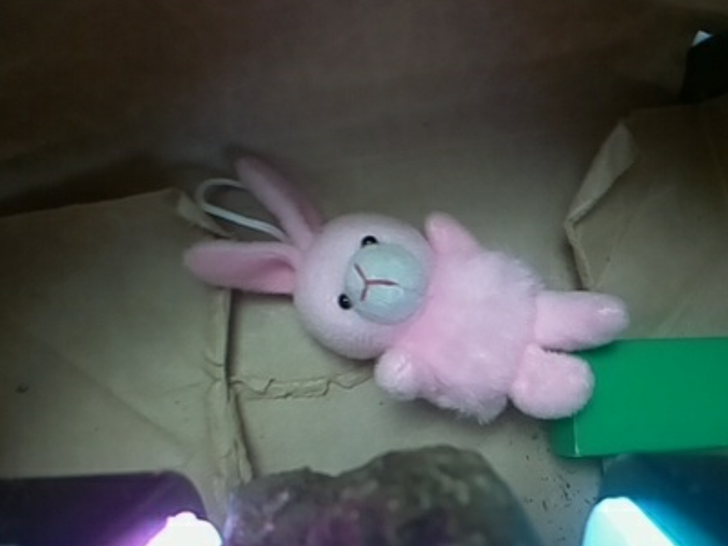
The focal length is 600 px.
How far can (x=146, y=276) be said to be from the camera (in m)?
0.173

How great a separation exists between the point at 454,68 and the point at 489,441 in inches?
4.35

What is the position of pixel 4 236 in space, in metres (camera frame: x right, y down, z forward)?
(-0.104, -0.011, 0.172)

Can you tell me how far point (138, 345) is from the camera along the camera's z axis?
171mm

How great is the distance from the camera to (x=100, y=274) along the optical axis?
0.566 ft

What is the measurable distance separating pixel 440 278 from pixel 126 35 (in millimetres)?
95

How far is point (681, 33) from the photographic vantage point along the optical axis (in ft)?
0.589

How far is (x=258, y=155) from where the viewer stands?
0.606 ft

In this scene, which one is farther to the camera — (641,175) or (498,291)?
(641,175)

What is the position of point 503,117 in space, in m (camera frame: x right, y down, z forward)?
(0.045, -0.050, 0.193)

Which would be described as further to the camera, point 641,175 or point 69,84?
point 641,175

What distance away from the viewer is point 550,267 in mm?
188

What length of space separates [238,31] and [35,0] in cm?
4.7

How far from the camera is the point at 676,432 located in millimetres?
158

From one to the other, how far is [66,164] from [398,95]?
9.9 cm

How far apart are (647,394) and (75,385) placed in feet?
0.527

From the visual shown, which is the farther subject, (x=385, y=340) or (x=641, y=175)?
(x=641, y=175)

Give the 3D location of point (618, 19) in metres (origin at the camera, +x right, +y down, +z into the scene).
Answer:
(0.074, -0.075, 0.173)

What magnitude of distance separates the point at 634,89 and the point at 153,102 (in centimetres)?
15.0

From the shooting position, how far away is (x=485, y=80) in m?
0.185

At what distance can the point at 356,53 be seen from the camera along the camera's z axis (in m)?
0.166
